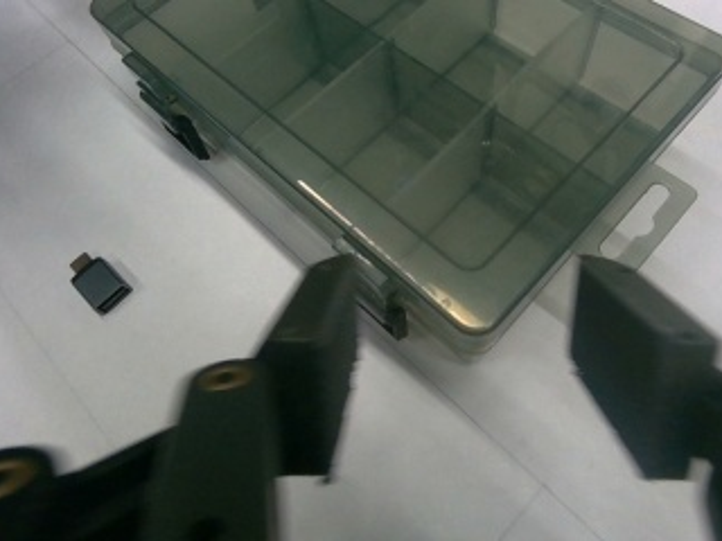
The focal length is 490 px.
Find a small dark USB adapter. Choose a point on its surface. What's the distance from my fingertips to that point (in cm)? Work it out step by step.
Where the fingertips would meet: at (459, 298), depth ≈ 11.2 cm
Small dark USB adapter: at (98, 282), depth ≈ 18.7 cm
Ahead = object depth - fingertip depth = 18.7 - 11.2 = 7.5 cm
Right of the fingertips ≈ -13.3 cm
Down from the fingertips ≈ -0.1 cm
Total distance = √(ahead² + right² + down²) = √(7.5² + (-13.3)² + (-0.1)²) = 15.3 cm
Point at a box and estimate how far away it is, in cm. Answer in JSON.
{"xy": [429, 136], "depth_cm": 20.6}
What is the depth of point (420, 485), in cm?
15.8
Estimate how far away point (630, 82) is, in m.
0.194
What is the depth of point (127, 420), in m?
0.173
